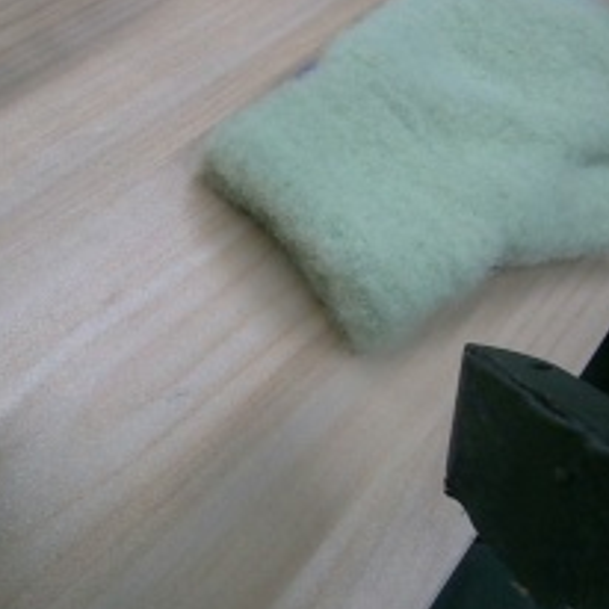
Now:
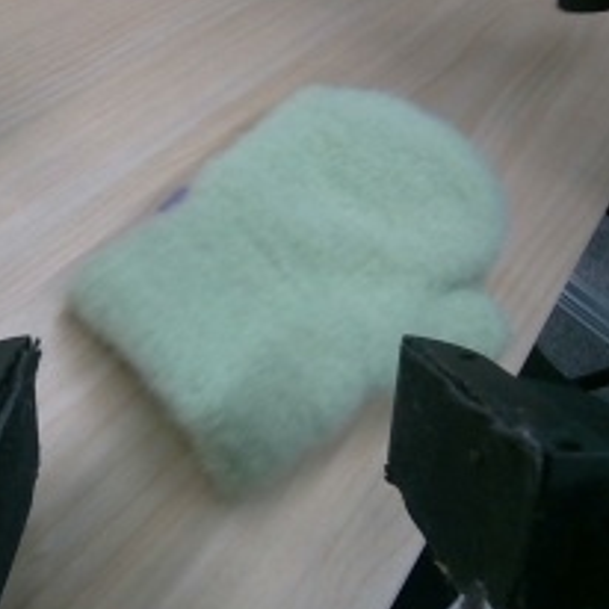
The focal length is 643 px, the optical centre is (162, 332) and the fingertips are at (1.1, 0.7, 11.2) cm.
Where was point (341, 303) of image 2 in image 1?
[478, 165]
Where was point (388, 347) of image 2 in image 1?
[526, 209]
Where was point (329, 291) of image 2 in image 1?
[465, 154]
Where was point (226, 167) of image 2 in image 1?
[358, 36]
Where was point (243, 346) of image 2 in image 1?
[380, 200]
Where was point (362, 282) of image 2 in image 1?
[498, 148]
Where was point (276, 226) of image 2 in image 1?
[411, 91]
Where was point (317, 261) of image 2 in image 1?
[452, 126]
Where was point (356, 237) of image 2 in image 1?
[491, 106]
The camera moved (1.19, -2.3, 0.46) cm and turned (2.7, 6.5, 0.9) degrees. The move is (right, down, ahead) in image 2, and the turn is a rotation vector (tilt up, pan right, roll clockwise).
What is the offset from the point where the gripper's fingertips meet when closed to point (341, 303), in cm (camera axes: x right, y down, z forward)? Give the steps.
Match in image 1: (478, 165)
Lens distortion: small
With the camera's turn undone = (478, 165) rotated by (-2.7, -6.5, -0.9) degrees = (387, 200)
Disparity in y = 200 - 303 = -103 px
Pixels from centre = 200 - 332 = -132 px
Depth = (focal length · move down - pixels from centre · move ahead) / disparity = (643 · (-2.3) - (-132) · 0.46) / (-103) = (-1478.9 - (-60.72)) / (-103) = -1418.18 / (-103) = 13.8 cm
Right of the camera = (x - centre x) · depth / focal length = (341 - 162) · 13.8 / 643 = 3.8 cm
Down from the camera = (y - centre y) · depth / focal length = (303 - 332) · 13.8 / 643 = -0.6 cm
Offset = (right, down, depth) - fingertips = (3.8, -0.6, 13.8) - (1.1, 0.7, 11.2) = (2.7, -1.3, 2.6) cm
Would the fingertips close on that exact spot? no
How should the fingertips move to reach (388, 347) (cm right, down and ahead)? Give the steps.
Match in image 1: (526, 209)
Lens distortion: small
With the camera's turn undone = (526, 209) rotated by (-2.7, -6.5, -0.9) degrees = (431, 241)
Disparity in y = 241 - 347 = -106 px
Pixels from centre = 241 - 332 = -91 px
Depth = (focal length · move down - pixels from centre · move ahead) / disparity = (643 · (-2.3) - (-91) · 0.46) / (-106) = (-1478.9 - (-41.86)) / (-106) = -1437.04 / (-106) = 13.6 cm
Right of the camera = (x - centre x) · depth / focal length = (388 - 162) · 13.6 / 643 = 4.8 cm
Down from the camera = (y - centre y) · depth / focal length = (347 - 332) · 13.6 / 643 = 0.3 cm
Offset = (right, down, depth) - fingertips = (4.8, 0.3, 13.6) - (1.1, 0.7, 11.2) = (3.7, -0.4, 2.4) cm
Would the fingertips close on that exact spot? no
